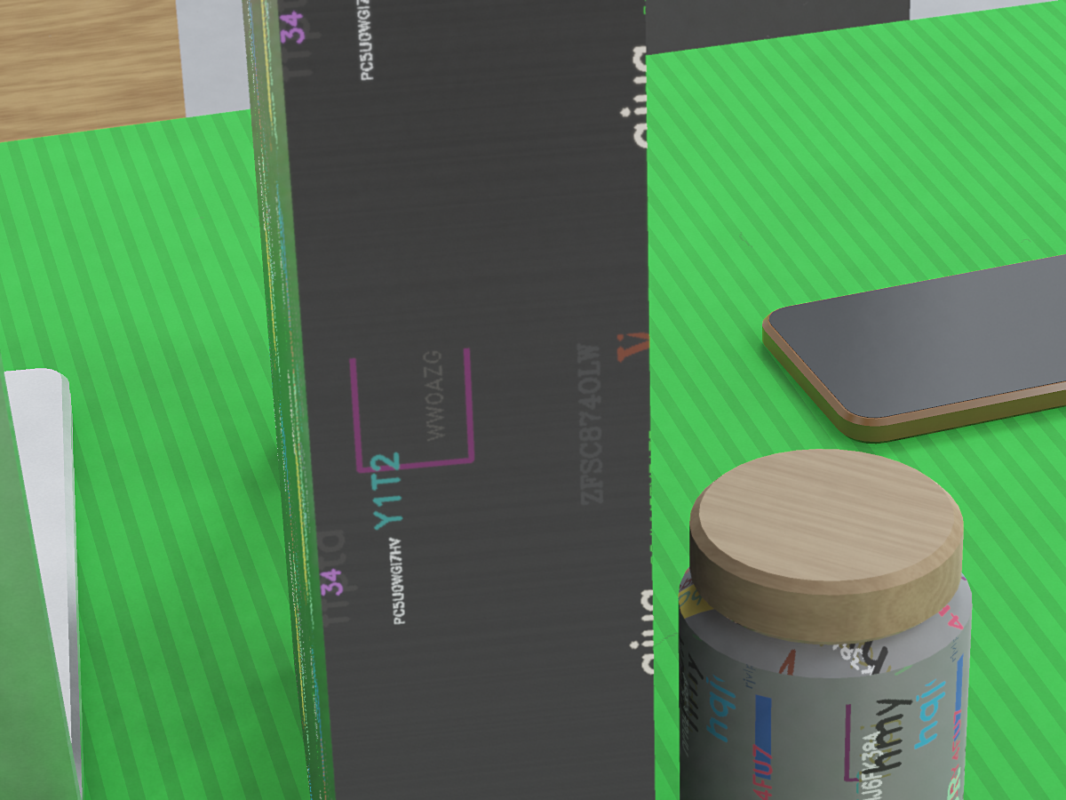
Estimate the camera's range to the jar @ (823, 634). (in cm) A rough figure will do. Format: JSON
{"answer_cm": 63}
Estimate the camera's range to point (503, 88). (in cm) A rough figure will do. Format: JSON
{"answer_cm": 48}
Estimate the camera's range to point (425, 767). (in cm) A rough figure will do. Format: JSON
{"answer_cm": 54}
Estimate the camera's range to point (619, 759). (in cm) A rough figure will do. Format: JSON
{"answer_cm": 54}
Estimate the camera's range to point (758, 626). (in cm) A rough figure will do. Format: JSON
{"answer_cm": 63}
Estimate the camera's range to point (768, 694). (in cm) A rough figure will do. Format: JSON
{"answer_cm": 63}
i need the depth for point (607, 360)
(in cm) A rough figure will do. Format: JSON
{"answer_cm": 51}
Need depth of point (549, 260) from the camera. (in cm) A rough figure will do. Format: JSON
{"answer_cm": 50}
